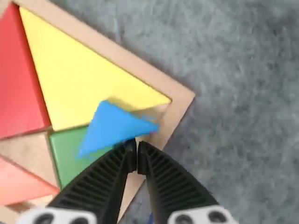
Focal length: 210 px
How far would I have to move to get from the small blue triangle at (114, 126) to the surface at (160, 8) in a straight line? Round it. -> 3 inches
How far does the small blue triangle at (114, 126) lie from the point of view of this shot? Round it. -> 5 inches
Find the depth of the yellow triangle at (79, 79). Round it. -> 5 inches
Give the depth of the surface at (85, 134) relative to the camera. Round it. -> 5 inches
